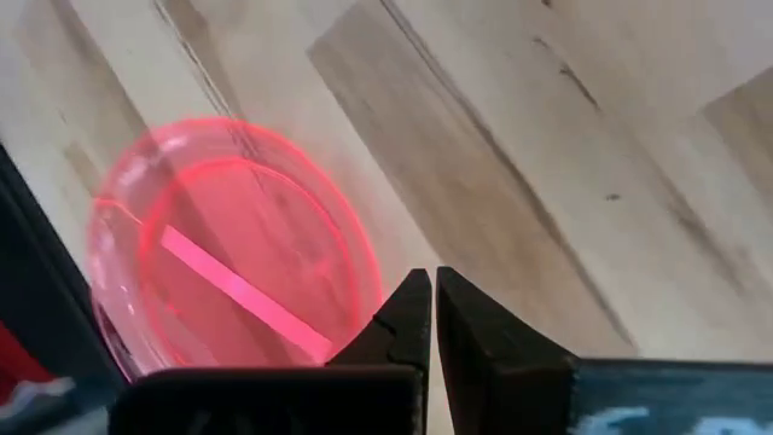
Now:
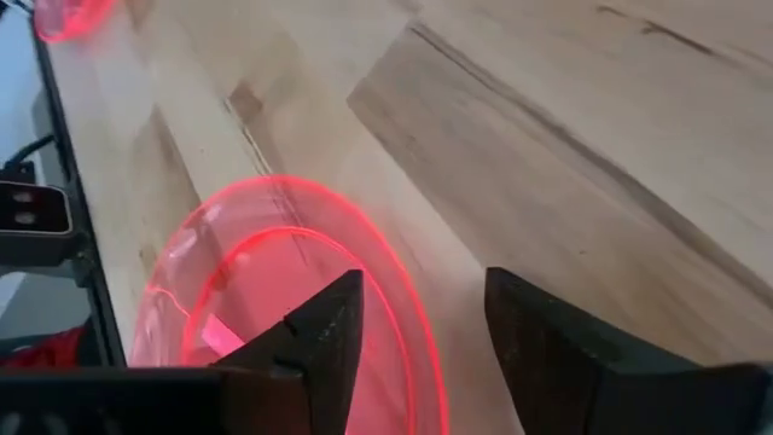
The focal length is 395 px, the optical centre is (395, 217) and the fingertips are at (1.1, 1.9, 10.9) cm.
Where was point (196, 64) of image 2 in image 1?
out of view
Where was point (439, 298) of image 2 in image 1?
[381, 238]
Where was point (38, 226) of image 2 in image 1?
out of view
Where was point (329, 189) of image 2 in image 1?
[289, 141]
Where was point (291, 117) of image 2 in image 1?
[243, 49]
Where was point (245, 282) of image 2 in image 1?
[202, 200]
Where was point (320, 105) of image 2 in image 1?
[277, 47]
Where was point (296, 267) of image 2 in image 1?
[255, 197]
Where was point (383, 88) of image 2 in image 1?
[343, 49]
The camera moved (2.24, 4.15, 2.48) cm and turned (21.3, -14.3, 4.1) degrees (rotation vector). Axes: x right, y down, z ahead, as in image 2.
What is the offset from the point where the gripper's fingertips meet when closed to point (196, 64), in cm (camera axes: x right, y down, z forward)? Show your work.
In image 1: out of view, so can't triangulate
Depth by eye ≈ 21.5 cm
Right of the camera ≈ -11.0 cm
Down from the camera ≈ -8.4 cm
Offset = (right, down, depth) - fingertips = (-11.0, -8.4, 21.5) - (1.1, 1.9, 10.9) = (-12.1, -10.3, 10.6) cm
Is that point where the fingertips would close? no
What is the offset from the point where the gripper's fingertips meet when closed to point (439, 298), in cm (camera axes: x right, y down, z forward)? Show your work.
In image 1: (381, 238)
Lens distortion: small
Without the rotation = (381, 238) rotated by (-21.3, 14.3, -4.1) degrees = (493, 396)
Parallax in y = 396 - 298 = 98 px
Pixels from centre = 396 - 217 = 179 px
Depth = (focal length · move down - pixels from centre · move ahead) / parallax = (395 · 4.15 - 179 · 2.48) / 98 = (1639.25 - 443.92) / 98 = 1195.33 / 98 = 12.2 cm
Right of the camera = (x - centre x) · depth / focal length = (439 - 395) · 12.2 / 395 = 1.4 cm
Down from the camera = (y - centre y) · depth / focal length = (298 - 217) · 12.2 / 395 = 2.5 cm
Offset = (right, down, depth) - fingertips = (1.4, 2.5, 12.2) - (1.1, 1.9, 10.9) = (0.3, 0.6, 1.3) cm
Is that point where the fingertips would close? maybe
